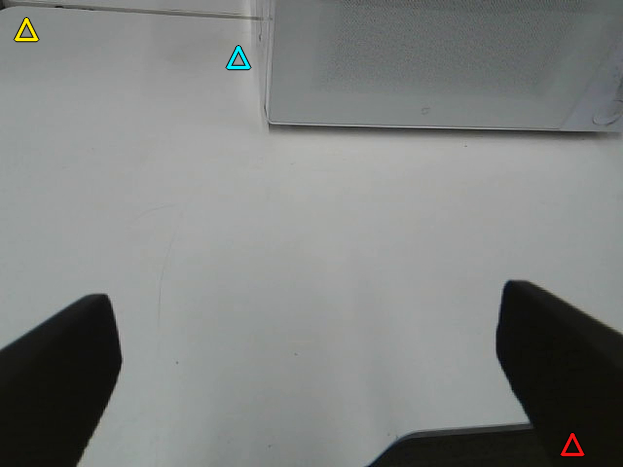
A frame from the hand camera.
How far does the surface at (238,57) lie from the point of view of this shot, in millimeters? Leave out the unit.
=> 617
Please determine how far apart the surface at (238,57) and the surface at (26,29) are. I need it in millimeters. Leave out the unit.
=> 264
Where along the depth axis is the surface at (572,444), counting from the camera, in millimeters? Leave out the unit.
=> 94
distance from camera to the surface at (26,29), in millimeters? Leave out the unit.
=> 606
